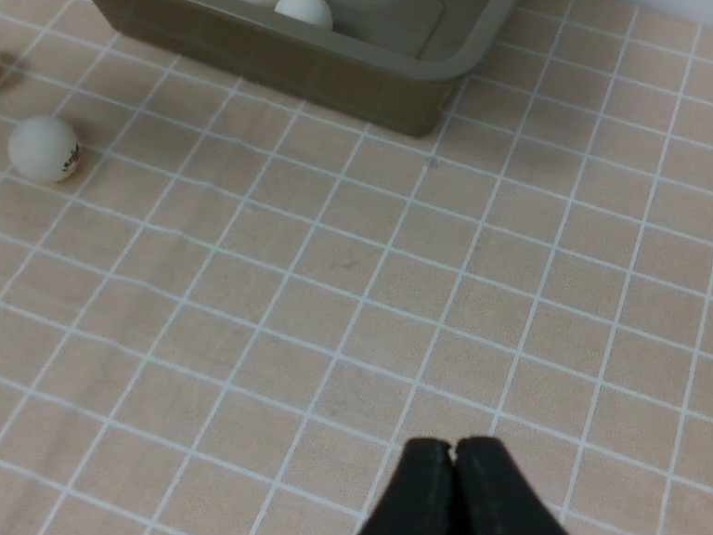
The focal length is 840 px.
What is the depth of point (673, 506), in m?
0.442
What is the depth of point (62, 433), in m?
0.443
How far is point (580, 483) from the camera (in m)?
0.445
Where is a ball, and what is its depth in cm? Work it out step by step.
Position in the image: (43, 148)
Opposite edges: (44, 116), (44, 184)
Apparent size = 184 − 116 = 68 px
Physical size ≈ 4.0 cm
Distance from the camera = focal length × physical size ÷ apparent size = 840 × 4.0 ÷ 68 = 49.4 cm
